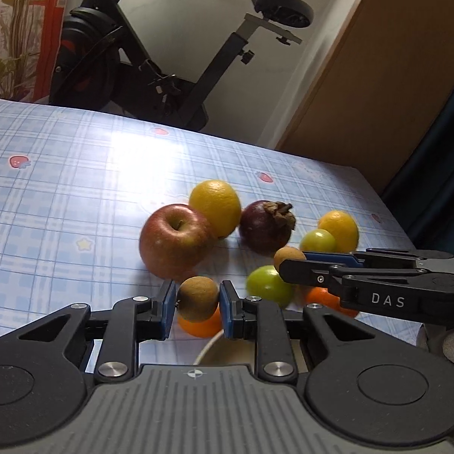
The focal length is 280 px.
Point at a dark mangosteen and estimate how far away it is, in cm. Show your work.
Position in the image: (265, 226)
Opposite edges: (262, 254), (271, 201)
Size in the image = sqrt((271 - 262)^2 + (254 - 201)^2) = 54 px
Actual size: about 5.7 cm
Depth = focal length * actual size / size in the image = 280 * 5.7 / 54 = 29.6 cm
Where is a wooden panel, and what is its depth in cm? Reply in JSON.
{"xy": [390, 77], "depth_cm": 45.7}
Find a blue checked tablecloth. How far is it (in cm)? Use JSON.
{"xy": [13, 205], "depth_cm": 23.1}
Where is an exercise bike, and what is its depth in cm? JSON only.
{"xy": [137, 45], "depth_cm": 81.8}
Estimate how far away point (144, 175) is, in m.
0.329
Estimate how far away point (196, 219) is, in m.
0.226
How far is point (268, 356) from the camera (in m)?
0.065
